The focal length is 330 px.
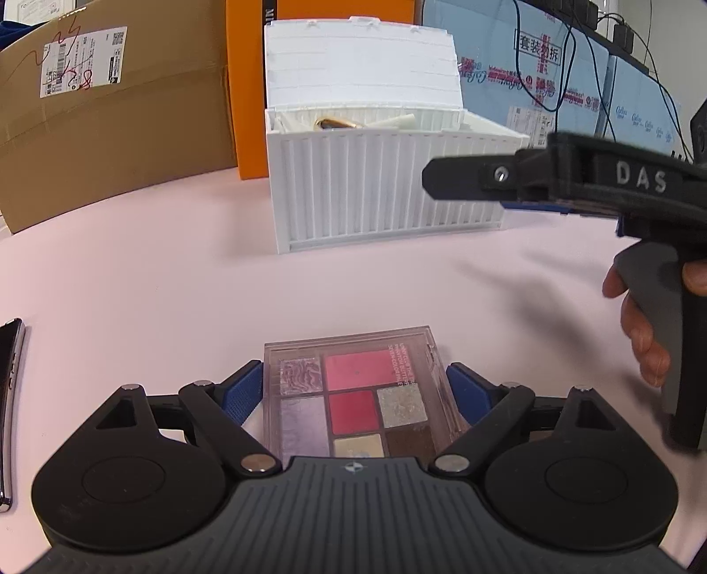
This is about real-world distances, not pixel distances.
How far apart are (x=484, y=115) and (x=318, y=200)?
0.351 meters

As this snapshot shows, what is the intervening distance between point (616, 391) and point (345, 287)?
19.6 cm

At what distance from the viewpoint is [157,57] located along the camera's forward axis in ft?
0.875

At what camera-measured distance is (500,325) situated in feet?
0.646

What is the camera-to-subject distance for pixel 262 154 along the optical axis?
354 mm

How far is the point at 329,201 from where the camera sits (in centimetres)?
23.5

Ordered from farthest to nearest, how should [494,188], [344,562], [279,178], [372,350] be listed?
[279,178] > [372,350] > [494,188] > [344,562]

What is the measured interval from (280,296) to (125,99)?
1.115 feet

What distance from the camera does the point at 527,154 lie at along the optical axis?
94 millimetres

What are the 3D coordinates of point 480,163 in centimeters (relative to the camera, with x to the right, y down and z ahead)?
(4.7, -4.7, 11.1)

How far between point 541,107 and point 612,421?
57.3 cm

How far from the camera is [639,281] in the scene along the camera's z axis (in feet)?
0.367

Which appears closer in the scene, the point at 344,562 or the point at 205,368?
the point at 344,562

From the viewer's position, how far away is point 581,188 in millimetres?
70

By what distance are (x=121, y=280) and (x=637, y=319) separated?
348mm

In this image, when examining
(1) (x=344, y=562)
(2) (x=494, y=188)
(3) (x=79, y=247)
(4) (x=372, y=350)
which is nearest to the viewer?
(1) (x=344, y=562)

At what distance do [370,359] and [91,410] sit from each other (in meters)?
0.165

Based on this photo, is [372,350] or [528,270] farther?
[528,270]

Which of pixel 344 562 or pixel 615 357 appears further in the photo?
pixel 615 357

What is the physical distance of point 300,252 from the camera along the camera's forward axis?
0.254 meters

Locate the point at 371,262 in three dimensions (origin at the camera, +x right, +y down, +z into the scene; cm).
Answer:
(1.3, -1.9, 24.6)

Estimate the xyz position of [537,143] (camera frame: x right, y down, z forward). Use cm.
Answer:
(33.0, -26.1, 48.9)

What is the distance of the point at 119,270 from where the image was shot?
234mm
